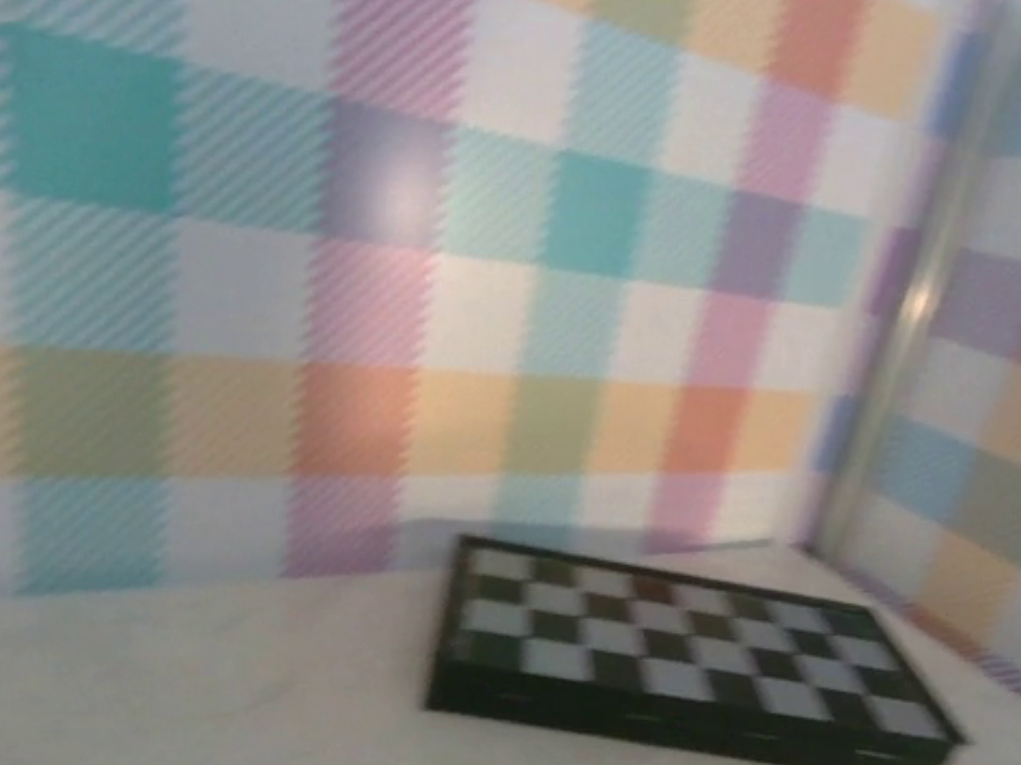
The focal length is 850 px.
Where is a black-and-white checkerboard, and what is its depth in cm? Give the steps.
Location: (554, 638)
Endpoints: (445, 620), (939, 707)
Size in the image = sqrt((939 - 445)^2 + (707 - 620)^2) = 502 px
Actual size ≈ 34.9 cm
Distance from the camera = focal length * actual size / size in the image = 850 * 34.9 / 502 = 59.1 cm
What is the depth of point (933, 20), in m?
0.753
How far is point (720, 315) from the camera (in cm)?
77.3
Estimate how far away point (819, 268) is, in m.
0.811
